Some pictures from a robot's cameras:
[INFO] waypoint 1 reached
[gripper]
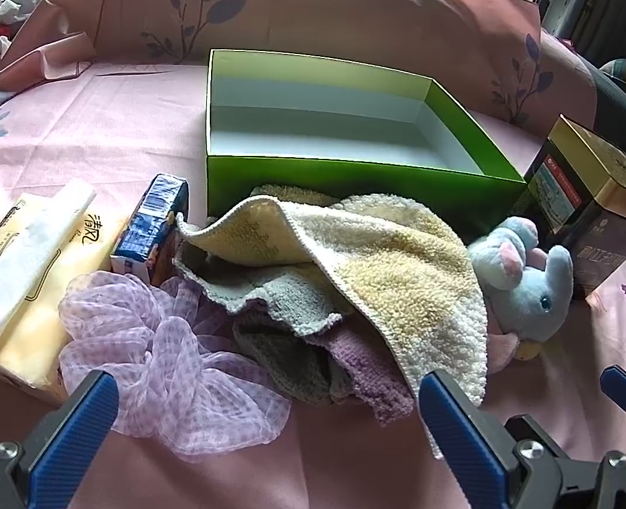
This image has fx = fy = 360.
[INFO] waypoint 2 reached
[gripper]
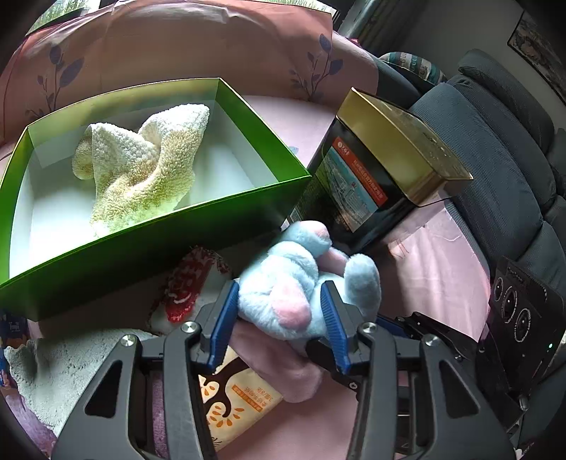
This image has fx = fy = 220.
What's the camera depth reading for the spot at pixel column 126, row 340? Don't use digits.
Six centimetres
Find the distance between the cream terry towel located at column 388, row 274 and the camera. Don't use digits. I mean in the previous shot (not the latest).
Eighteen centimetres
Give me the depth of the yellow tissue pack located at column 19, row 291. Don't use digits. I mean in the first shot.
Thirteen centimetres
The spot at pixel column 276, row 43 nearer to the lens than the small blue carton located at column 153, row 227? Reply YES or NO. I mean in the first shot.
NO
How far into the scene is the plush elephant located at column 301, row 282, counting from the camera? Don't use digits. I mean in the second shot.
Twelve centimetres
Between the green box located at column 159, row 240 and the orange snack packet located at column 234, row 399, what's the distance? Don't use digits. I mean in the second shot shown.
Eleven centimetres
